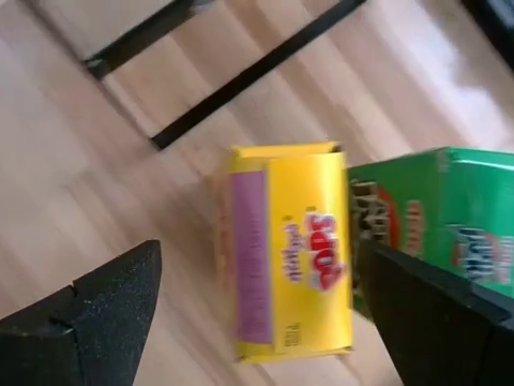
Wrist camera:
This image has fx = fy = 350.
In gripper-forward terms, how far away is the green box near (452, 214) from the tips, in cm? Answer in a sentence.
The remaining forward travel before the fingers are even with the green box near (452, 214) is 1.2 centimeters.
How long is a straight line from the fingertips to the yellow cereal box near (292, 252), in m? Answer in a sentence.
The distance from the fingertips to the yellow cereal box near (292, 252) is 0.018 meters.
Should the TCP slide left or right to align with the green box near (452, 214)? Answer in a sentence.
Relative to the end effector, the green box near (452, 214) falls on the right.
